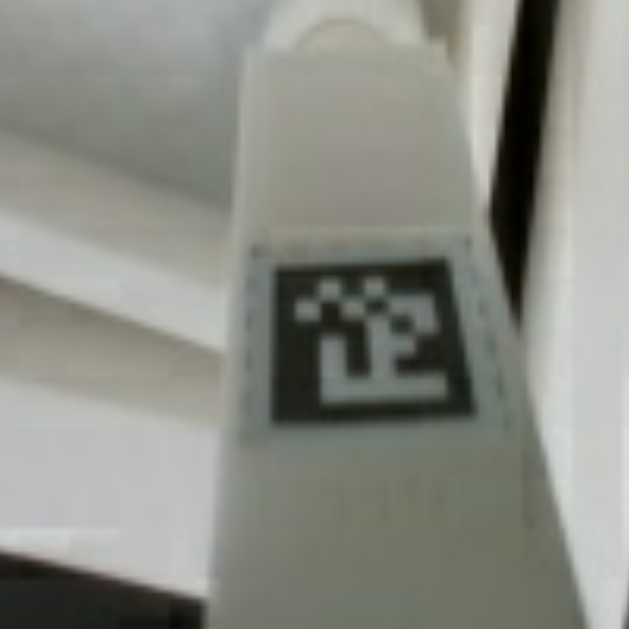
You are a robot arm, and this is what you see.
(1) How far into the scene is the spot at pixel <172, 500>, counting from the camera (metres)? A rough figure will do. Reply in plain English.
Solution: The camera sees the spot at pixel <172, 500> at a depth of 0.18 m.
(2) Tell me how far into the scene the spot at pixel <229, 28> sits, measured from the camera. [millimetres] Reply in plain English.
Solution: From where the picture was taken, the spot at pixel <229, 28> is about 196 mm away.
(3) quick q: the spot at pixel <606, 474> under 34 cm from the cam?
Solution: yes
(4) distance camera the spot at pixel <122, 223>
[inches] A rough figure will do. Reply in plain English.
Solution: The spot at pixel <122, 223> is at a depth of 7 in.
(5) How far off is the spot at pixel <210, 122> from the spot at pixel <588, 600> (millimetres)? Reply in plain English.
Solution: The actual distance between the spot at pixel <588, 600> and the spot at pixel <210, 122> is close to 90 mm.
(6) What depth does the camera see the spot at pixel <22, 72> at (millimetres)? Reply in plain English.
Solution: Seen from the camera, the spot at pixel <22, 72> lies at a depth of 200 mm.
